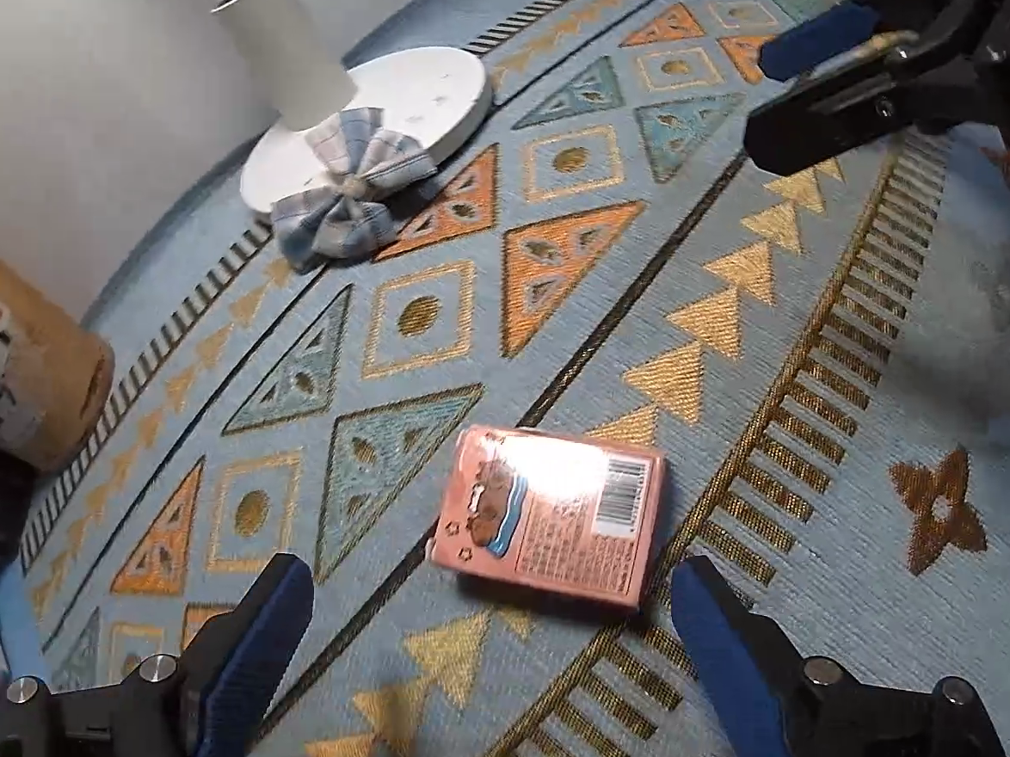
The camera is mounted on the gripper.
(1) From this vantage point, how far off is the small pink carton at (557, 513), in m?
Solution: 0.133 metres.
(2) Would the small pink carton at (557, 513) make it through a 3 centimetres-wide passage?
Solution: No.
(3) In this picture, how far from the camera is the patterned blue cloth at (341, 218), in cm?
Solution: 21.9 centimetres.
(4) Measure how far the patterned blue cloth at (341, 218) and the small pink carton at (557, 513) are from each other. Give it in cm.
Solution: 16.5 centimetres.
